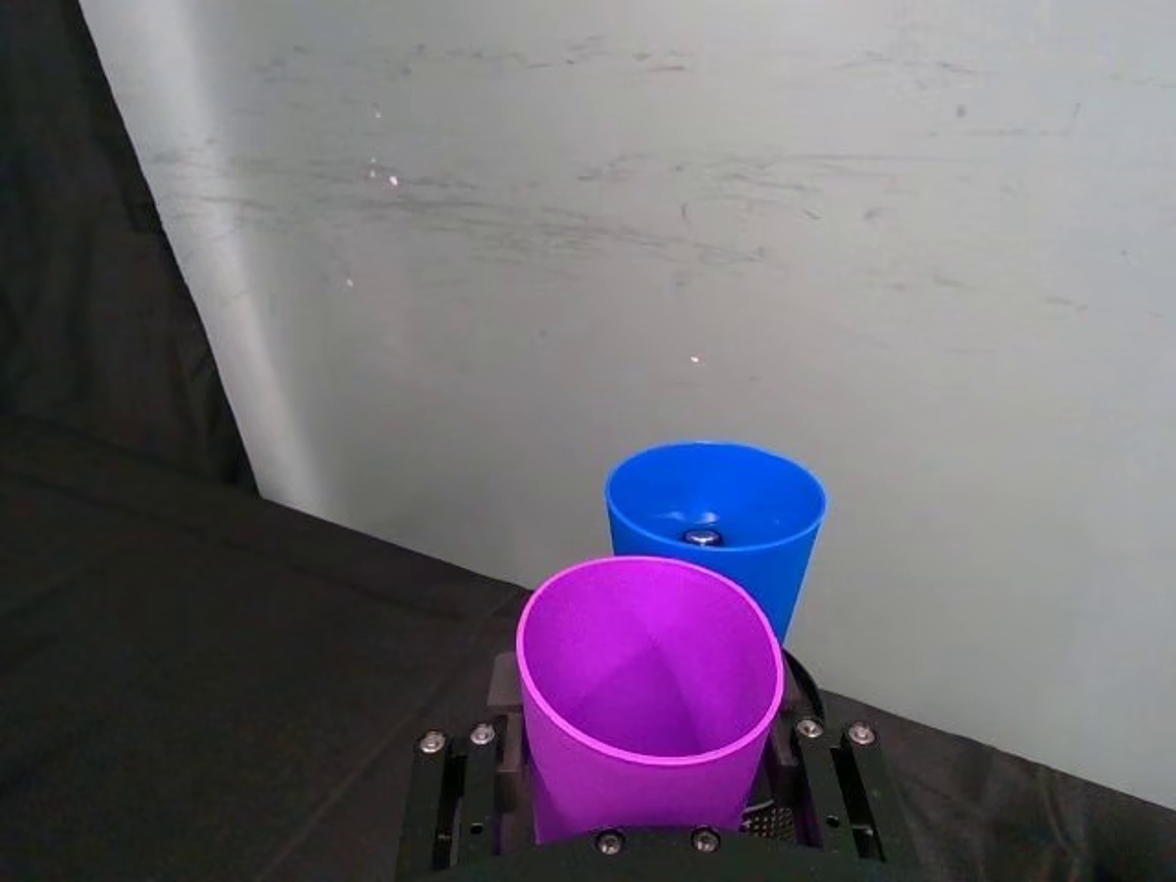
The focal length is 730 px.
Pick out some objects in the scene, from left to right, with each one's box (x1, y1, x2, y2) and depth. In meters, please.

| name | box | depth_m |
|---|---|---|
| blue cup | [605, 441, 827, 641] | 0.230 |
| small metal object | [682, 527, 724, 548] | 0.221 |

